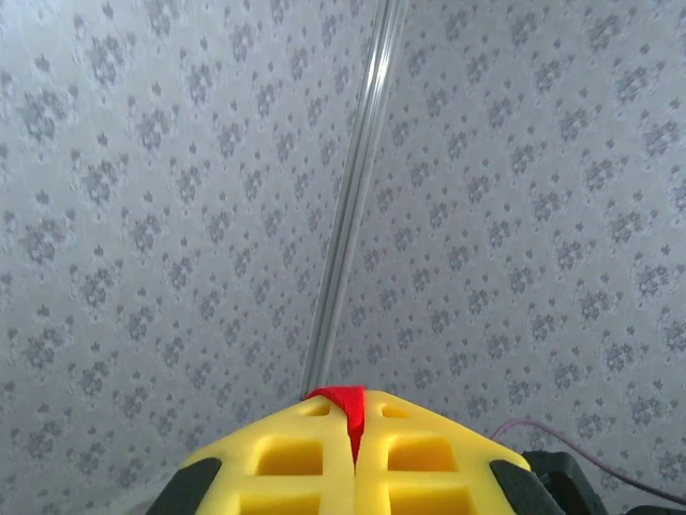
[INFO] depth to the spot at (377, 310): 88.7 cm
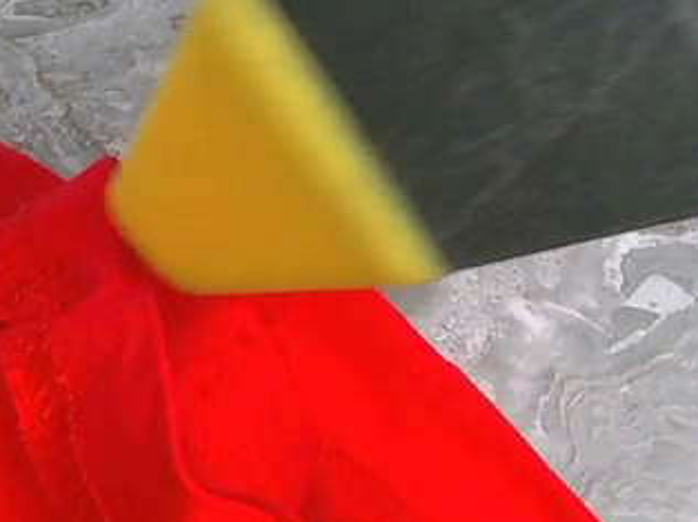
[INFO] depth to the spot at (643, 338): 34.6 cm
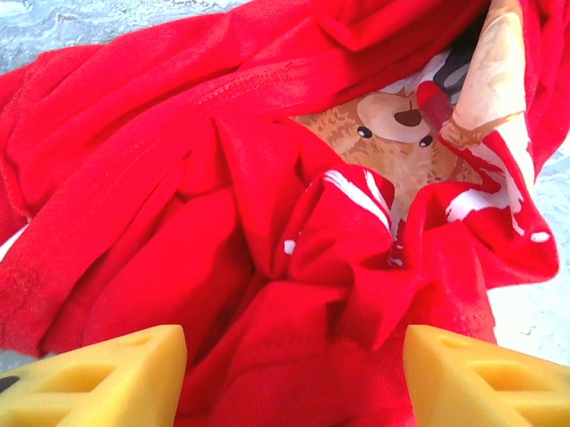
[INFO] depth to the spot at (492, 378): 7.1 cm
